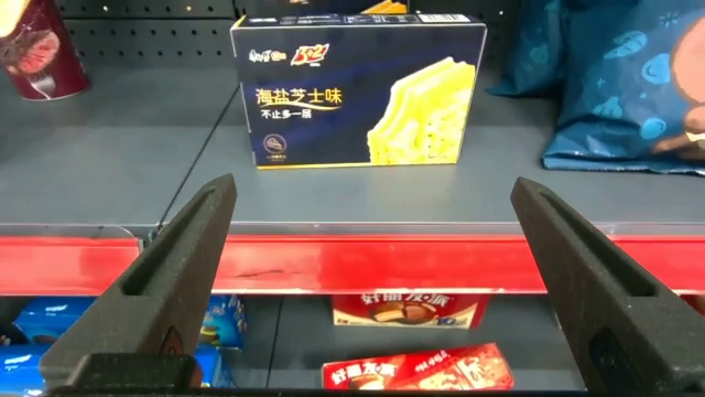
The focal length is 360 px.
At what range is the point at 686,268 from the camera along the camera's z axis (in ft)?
0.76

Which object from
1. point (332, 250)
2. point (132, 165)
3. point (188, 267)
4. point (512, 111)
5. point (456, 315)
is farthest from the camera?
point (456, 315)

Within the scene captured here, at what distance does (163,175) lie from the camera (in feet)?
0.90

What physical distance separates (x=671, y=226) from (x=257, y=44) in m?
0.29

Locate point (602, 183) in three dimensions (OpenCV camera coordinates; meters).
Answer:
(0.183, -0.011, 0.262)

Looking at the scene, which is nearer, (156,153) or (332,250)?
(332,250)

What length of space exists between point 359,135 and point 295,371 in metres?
0.44

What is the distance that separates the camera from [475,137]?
1.032 ft

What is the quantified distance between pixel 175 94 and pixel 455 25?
304 mm

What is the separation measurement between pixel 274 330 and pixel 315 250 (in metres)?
0.43

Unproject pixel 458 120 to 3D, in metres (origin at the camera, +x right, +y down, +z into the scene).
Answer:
(0.076, -0.055, 0.258)

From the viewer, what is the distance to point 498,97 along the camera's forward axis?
1.231 feet

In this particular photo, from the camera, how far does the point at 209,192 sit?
106mm

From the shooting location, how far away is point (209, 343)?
562 mm

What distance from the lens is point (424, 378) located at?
1.450 feet

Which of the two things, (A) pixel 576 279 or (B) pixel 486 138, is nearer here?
(A) pixel 576 279

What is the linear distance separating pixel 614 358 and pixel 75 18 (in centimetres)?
56.8

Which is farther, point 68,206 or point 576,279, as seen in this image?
point 68,206

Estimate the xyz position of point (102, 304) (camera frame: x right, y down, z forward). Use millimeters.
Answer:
(-49, 21, 70)

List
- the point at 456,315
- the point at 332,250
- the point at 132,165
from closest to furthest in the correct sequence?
the point at 332,250, the point at 132,165, the point at 456,315

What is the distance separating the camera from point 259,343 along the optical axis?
0.58 m

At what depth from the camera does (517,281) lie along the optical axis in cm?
23.6
